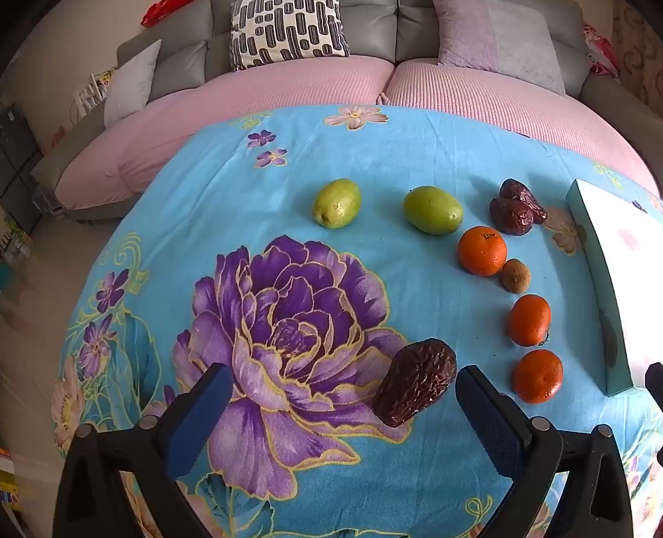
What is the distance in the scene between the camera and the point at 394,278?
0.623ft

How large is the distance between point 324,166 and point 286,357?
0.670 ft

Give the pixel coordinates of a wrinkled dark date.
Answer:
[414, 380]

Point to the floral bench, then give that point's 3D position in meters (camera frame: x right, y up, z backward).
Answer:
(293, 188), at (-0.039, 0.081, -0.261)

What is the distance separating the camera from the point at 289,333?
17.5 cm

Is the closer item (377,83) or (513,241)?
(513,241)

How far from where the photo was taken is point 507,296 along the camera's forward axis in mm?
169

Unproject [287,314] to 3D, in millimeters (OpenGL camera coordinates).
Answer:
(-31, -31, -183)

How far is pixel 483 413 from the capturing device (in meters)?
0.076

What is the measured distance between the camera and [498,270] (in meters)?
0.173

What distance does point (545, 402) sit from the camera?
0.121 metres

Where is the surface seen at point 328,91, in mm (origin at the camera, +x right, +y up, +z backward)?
(-10, 354, -451)

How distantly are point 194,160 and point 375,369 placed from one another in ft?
1.171

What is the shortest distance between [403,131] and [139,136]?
757mm

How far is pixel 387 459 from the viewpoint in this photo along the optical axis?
12.3 cm

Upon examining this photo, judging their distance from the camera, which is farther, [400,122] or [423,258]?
[400,122]

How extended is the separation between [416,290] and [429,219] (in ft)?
0.193

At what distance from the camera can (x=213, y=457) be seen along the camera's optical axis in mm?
130

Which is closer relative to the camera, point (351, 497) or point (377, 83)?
point (351, 497)
